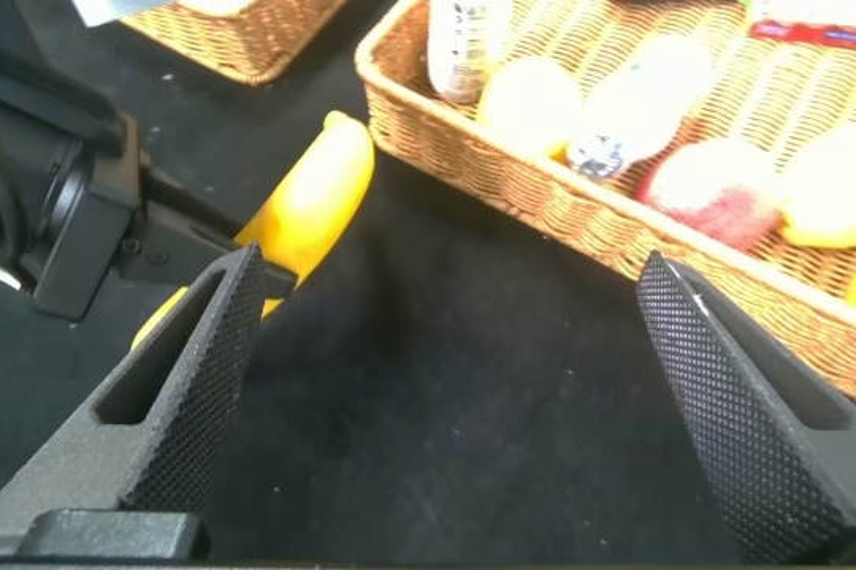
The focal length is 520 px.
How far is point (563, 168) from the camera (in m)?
0.280
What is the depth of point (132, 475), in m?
0.070
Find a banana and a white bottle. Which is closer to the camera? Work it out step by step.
Banana: pixel (301, 219), depth ≈ 23.4 cm
White bottle: pixel (474, 46), depth ≈ 32.6 cm
Compare the depths: 23.4 < 32.6
Answer: banana
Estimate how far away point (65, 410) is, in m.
0.313
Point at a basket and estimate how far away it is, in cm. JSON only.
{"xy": [791, 87], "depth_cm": 36.7}
